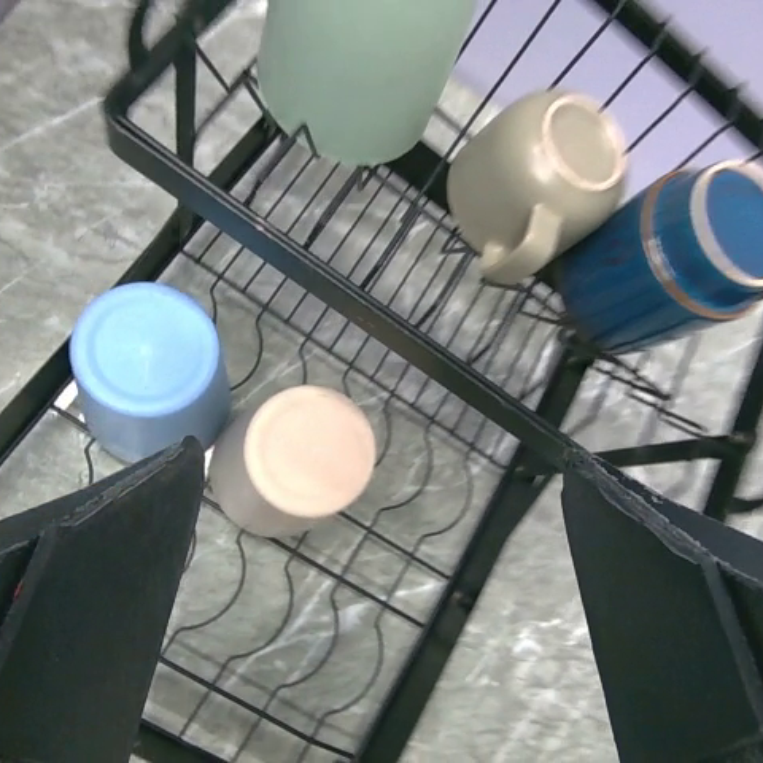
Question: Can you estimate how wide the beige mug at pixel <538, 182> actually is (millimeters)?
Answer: 76 millimeters.

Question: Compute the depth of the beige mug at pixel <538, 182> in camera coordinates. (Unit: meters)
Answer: 0.238 meters.

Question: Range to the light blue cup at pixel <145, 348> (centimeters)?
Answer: 26.7 centimeters.

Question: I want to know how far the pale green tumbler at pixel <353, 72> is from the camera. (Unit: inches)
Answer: 8.5 inches.

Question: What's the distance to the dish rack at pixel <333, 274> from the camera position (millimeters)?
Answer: 201 millimeters.

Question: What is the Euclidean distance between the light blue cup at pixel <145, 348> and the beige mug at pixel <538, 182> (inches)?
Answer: 6.9 inches.

